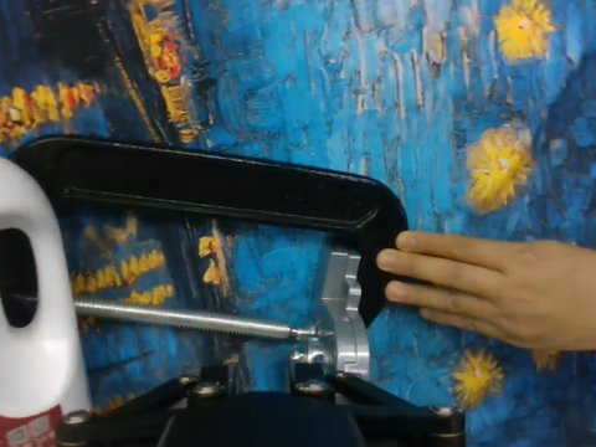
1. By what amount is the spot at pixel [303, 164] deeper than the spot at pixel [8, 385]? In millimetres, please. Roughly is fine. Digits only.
73
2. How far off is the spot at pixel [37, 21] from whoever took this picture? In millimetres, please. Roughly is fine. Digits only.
340
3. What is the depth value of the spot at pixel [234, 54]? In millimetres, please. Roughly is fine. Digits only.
371
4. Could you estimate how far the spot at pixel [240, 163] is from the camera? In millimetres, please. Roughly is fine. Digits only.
382
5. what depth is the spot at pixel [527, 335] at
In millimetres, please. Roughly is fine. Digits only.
413
